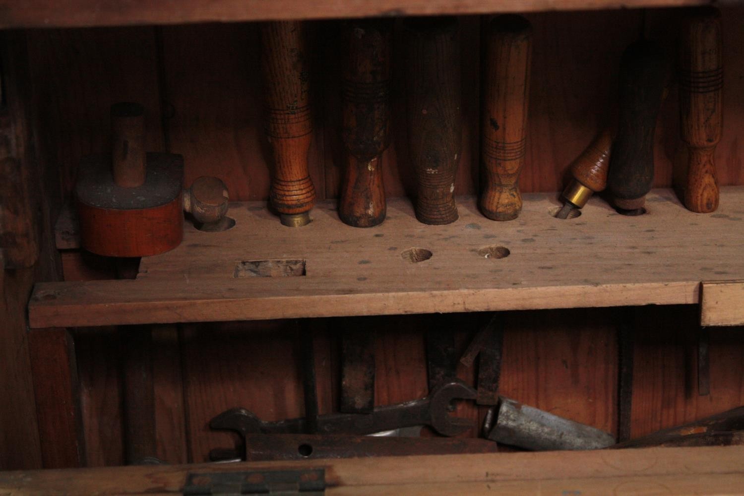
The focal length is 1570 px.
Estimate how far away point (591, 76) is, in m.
1.087
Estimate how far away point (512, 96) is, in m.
1.021
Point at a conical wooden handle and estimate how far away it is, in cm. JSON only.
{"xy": [505, 115], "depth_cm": 102.9}
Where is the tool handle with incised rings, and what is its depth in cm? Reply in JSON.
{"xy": [287, 119], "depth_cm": 102.7}
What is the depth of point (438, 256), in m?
1.024
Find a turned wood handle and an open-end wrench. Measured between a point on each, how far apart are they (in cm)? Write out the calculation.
Turned wood handle: at (365, 119), depth: about 101.8 cm
Open-end wrench: at (363, 424), depth: about 116.1 cm
Offset in the image plane: about 21.4 cm
Depth offset = 116.1 - 101.8 = 14.3 cm
Distance = sqrt(offset in the image plane^2 + depth offset^2) = sqrt(21.4^2 + 14.3^2) = 25.7 cm
